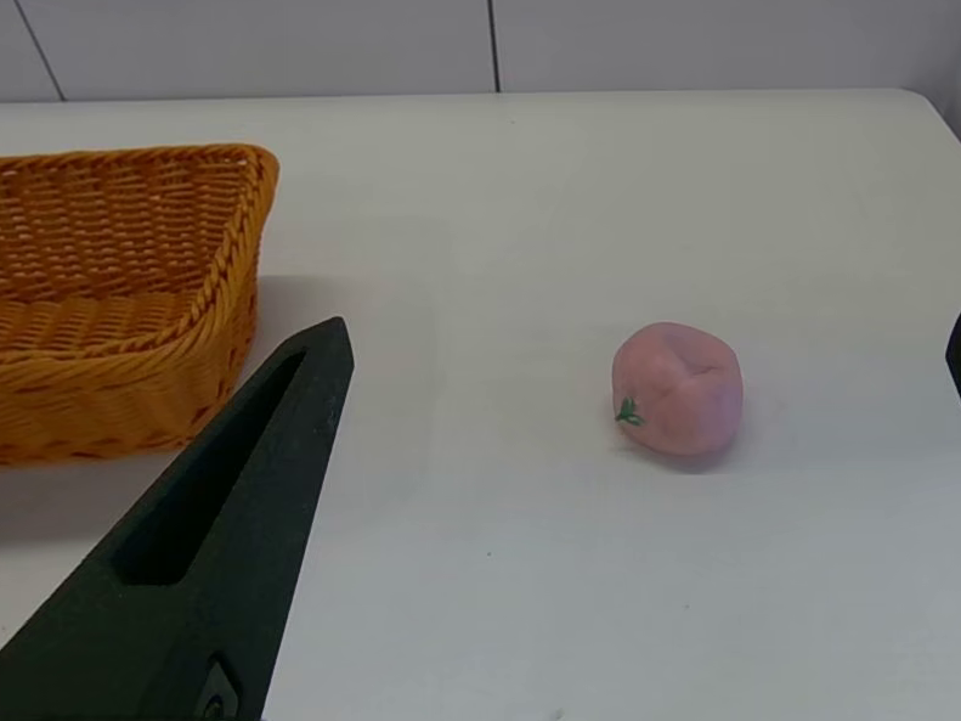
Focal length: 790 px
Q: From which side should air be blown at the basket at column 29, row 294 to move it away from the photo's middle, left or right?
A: Right
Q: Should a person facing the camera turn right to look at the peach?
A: No
